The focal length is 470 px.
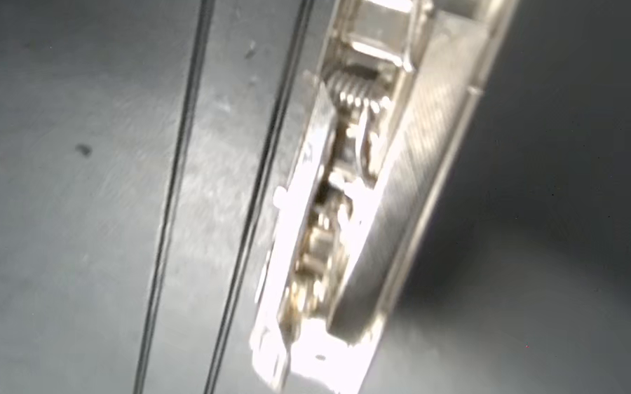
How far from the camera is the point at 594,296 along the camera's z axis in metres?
0.099

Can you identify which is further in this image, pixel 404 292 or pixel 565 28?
pixel 404 292

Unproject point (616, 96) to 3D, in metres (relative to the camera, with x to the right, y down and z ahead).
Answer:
(0.052, -0.017, 0.085)

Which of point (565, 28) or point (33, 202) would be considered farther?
point (33, 202)

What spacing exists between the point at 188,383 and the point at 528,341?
0.086 meters

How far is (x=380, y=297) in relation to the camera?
0.355 feet

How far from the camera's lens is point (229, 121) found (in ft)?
0.332

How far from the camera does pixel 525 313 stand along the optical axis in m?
0.103

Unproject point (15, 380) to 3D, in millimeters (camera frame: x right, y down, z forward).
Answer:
(-96, 54, 147)

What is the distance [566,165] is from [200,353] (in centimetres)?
9.5

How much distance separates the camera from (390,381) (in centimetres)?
11.7

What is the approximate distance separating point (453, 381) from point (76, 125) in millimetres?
104

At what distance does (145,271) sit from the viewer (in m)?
0.121

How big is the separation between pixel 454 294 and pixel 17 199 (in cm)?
11.2

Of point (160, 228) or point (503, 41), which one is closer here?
point (503, 41)

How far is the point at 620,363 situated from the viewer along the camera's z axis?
0.103 metres

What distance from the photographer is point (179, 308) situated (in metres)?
0.122

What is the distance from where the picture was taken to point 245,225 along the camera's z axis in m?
0.110

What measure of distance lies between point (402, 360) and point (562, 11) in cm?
7.5

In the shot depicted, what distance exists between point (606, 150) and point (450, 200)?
1.10 inches

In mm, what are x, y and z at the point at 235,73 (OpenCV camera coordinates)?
(-17, -25, 97)
